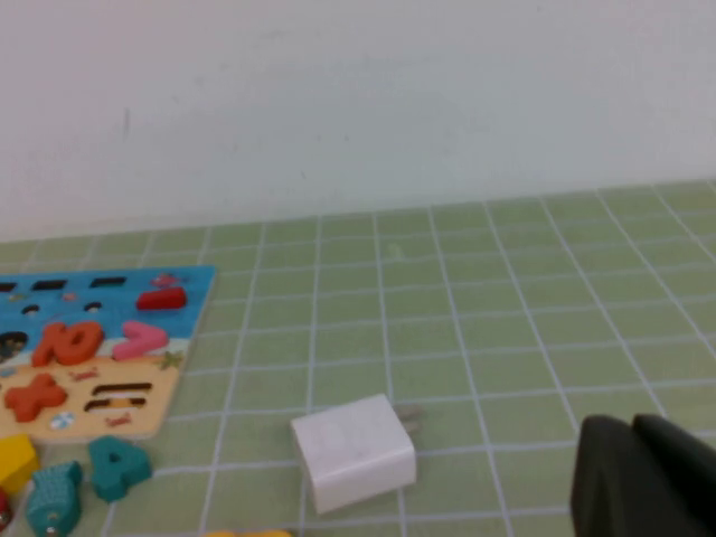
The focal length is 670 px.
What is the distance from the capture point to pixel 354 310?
50.3cm

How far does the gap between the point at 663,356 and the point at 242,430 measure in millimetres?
272

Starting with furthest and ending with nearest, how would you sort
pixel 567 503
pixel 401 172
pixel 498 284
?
pixel 401 172 > pixel 498 284 > pixel 567 503

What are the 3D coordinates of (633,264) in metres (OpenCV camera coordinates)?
(0.222, -0.009, 0.532)

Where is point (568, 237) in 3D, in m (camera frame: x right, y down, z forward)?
(0.184, -0.033, 0.571)

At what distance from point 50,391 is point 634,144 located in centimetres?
52.2

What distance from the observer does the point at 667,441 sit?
0.329 ft

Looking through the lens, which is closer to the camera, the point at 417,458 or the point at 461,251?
the point at 417,458

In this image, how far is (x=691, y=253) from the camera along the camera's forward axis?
0.539 m

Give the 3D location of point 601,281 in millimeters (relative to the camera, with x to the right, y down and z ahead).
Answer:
(191, 4, 515)

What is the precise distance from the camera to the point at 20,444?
0.389 m

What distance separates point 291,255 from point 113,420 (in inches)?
8.46

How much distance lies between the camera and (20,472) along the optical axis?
1.232 ft

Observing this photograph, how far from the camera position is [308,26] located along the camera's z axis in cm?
54.0

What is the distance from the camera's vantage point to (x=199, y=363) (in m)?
0.463

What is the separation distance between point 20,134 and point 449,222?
0.373m

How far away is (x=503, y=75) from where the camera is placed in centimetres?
57.4

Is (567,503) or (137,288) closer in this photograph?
(567,503)

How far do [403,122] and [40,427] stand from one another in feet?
1.217

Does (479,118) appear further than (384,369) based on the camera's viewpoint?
Yes

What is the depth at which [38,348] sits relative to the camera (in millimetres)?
466

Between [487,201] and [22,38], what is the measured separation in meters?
0.413

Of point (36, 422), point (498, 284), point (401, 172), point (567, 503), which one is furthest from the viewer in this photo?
point (401, 172)
